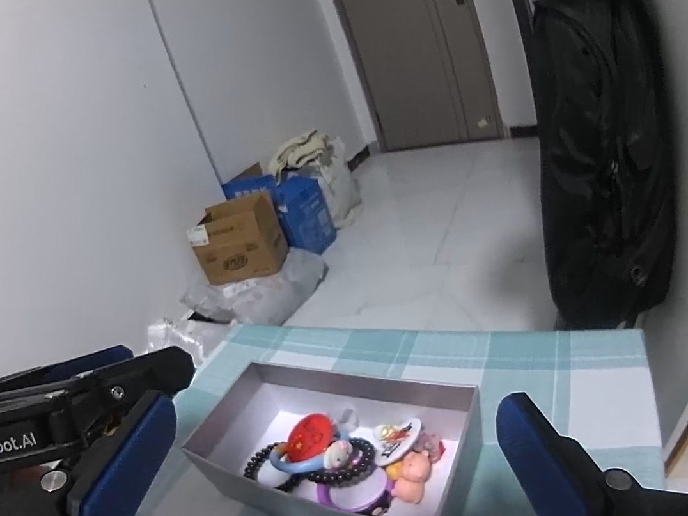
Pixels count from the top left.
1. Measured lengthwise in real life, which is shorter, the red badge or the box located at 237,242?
The red badge
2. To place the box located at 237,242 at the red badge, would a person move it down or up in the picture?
Down
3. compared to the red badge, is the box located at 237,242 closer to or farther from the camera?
Farther
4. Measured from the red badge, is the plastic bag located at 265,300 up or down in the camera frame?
Up
